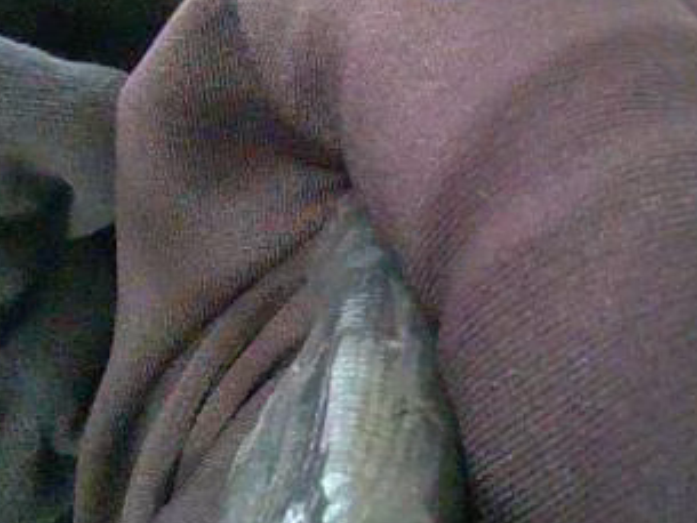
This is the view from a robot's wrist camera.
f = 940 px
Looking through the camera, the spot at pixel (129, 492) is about 12.9 cm away.
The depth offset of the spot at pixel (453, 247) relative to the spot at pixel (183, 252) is -5.3 cm.
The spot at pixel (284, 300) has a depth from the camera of 11.1 cm.
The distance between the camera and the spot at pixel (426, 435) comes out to 6.4 cm.
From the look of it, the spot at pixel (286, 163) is 11.2 cm from the camera.
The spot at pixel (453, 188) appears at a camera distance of 6.9 cm.
